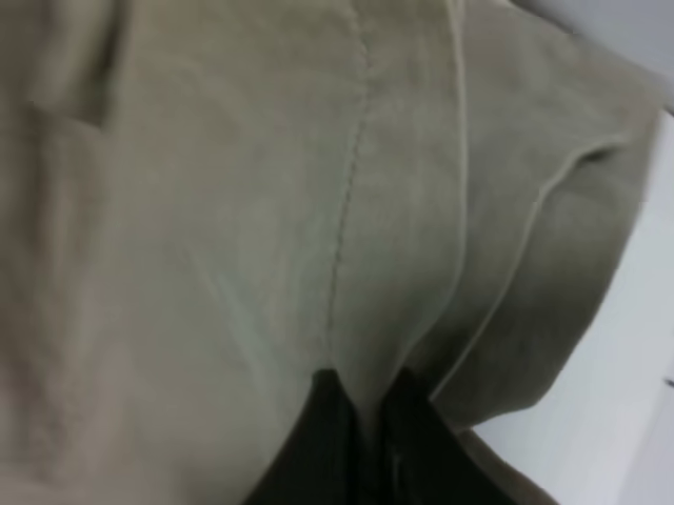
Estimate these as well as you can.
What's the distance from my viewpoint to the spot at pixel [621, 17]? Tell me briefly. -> From the lens, the spot at pixel [621, 17] is about 15.1 in away.
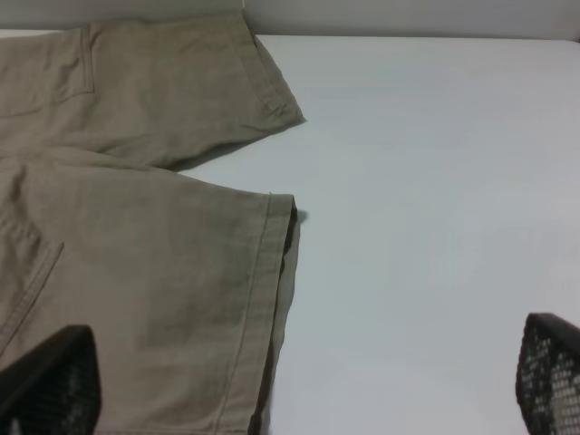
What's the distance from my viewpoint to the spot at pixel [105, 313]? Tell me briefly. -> From the lens, the spot at pixel [105, 313] is about 15.9 in away.
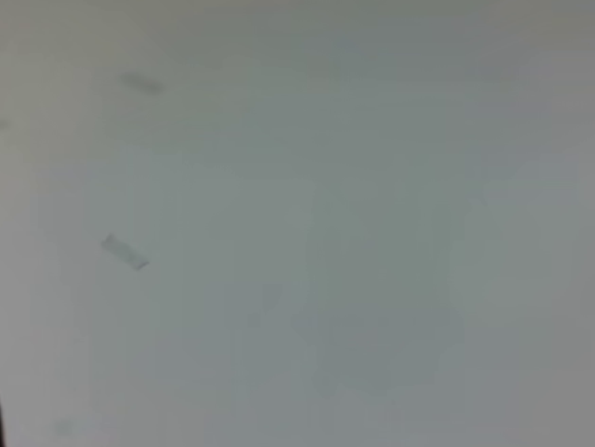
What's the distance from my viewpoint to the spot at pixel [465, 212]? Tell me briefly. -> From the lens, the spot at pixel [465, 212] is about 19.3 in away.
